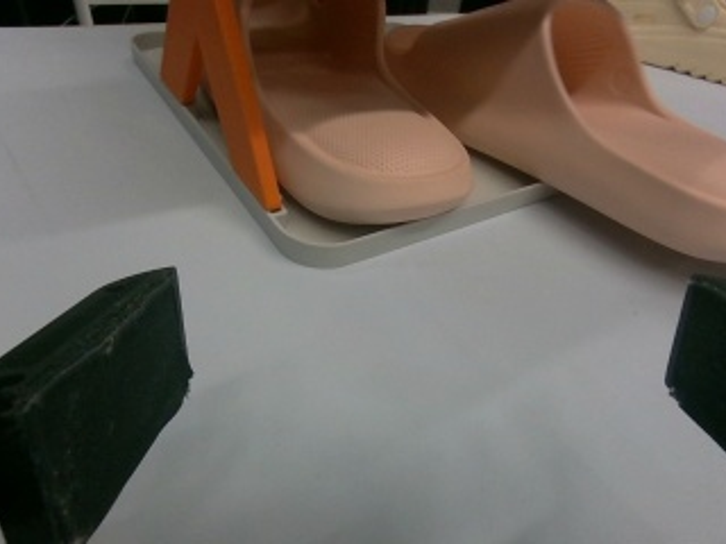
Which would the camera see as farther away: the surface at x=563, y=207 or the surface at x=418, y=252?
Answer:
surface at x=563, y=207
Which would the camera see as farther away: the surface at x=647, y=307 or the surface at x=366, y=94?
Answer:
surface at x=366, y=94
Which would the camera see as farther away: the surface at x=434, y=338 or the surface at x=221, y=157?
Answer:
surface at x=221, y=157
Estimate depth: the surface at x=470, y=282. (Unit: m)
Answer:
0.206
What's the distance between the surface at x=366, y=94 and the surface at x=470, y=282? (Unit: m)
Answer:
0.112
